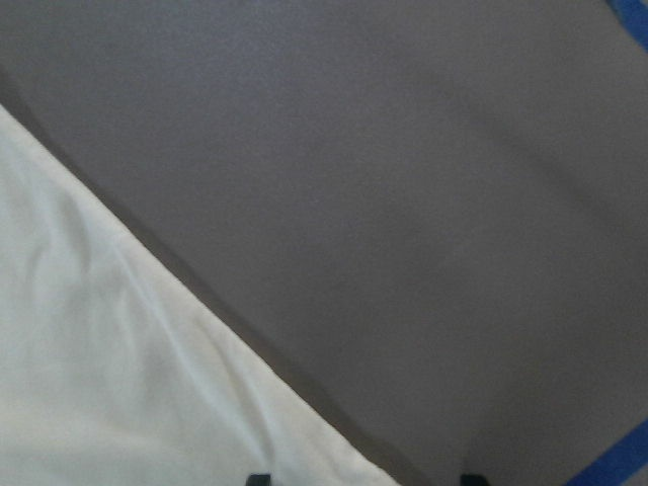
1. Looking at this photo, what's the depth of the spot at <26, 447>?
Approximately 163 mm
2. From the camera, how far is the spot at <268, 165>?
Approximately 161 mm
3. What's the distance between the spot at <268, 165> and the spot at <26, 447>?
Approximately 130 mm
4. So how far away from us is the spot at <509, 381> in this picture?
Approximately 148 mm
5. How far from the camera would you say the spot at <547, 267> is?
Approximately 149 mm
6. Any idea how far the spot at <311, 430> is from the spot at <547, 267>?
Approximately 93 mm
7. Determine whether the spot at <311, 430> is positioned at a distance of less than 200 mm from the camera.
Yes
